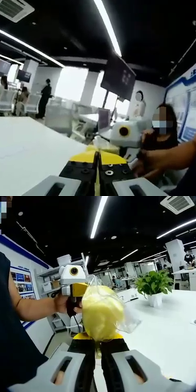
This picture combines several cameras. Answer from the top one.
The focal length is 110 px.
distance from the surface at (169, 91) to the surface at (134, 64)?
Around 1.77 m.

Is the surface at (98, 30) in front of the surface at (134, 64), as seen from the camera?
yes

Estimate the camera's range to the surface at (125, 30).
About 2.16 m.

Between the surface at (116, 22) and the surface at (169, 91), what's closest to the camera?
The surface at (116, 22) is closest.

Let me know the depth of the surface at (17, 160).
Approximately 0.39 m.

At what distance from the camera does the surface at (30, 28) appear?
Roughly 2.45 m.

